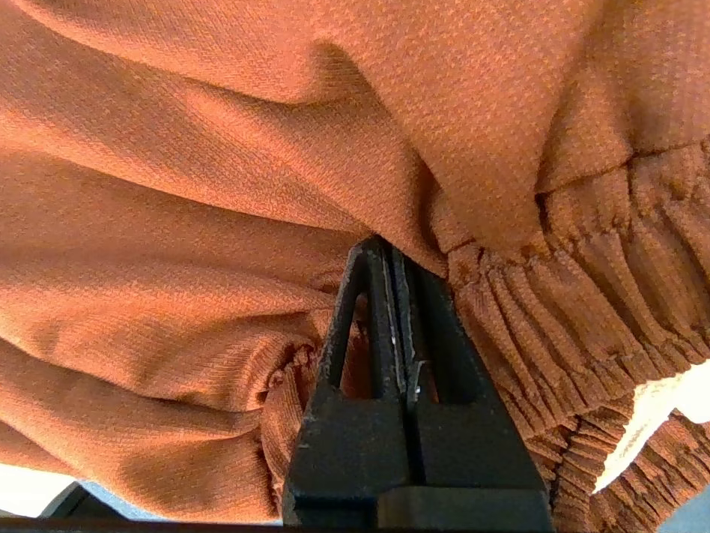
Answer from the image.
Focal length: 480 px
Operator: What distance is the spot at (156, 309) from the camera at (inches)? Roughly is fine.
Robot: 5 inches.
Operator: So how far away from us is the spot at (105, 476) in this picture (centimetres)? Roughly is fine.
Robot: 14 centimetres.
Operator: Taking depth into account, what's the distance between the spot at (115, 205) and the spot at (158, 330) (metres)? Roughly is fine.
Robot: 0.04 metres.
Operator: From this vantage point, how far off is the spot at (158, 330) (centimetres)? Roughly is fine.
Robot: 13 centimetres.
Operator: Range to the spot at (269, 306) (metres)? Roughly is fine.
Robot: 0.13 metres.
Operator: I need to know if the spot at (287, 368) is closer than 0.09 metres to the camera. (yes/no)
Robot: No.
